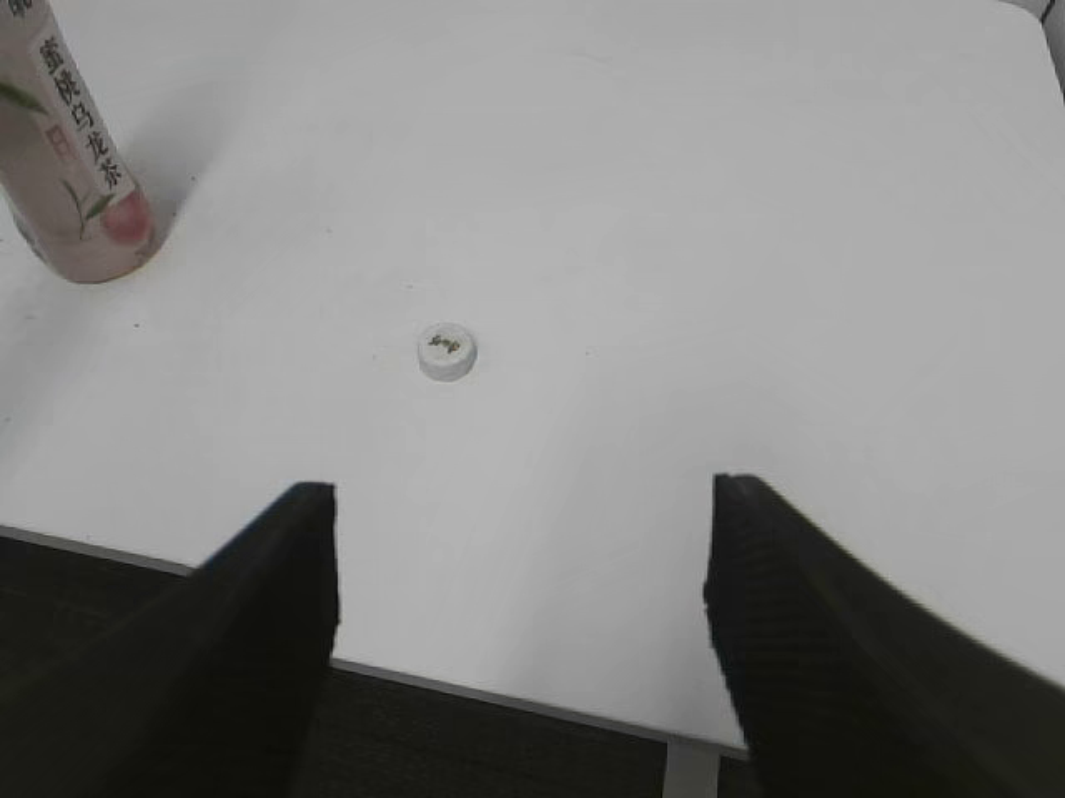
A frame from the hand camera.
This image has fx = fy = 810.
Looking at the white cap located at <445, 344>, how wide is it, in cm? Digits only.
2.9
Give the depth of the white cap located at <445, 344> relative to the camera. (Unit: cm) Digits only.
41.5
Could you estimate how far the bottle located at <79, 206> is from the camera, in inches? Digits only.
16.3
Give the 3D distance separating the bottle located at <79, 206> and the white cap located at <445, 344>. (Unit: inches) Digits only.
7.7
